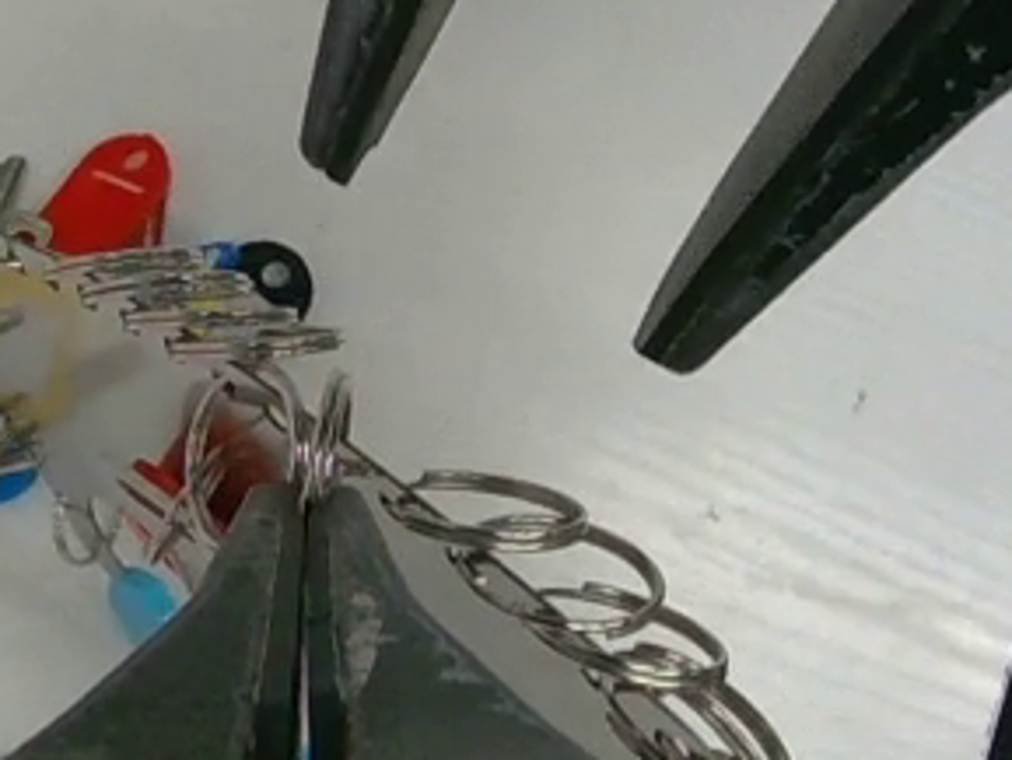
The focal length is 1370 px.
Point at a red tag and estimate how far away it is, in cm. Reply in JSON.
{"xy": [106, 204], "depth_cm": 27.5}
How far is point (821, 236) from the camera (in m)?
0.106
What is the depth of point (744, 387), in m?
0.281
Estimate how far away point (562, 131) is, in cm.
29.5
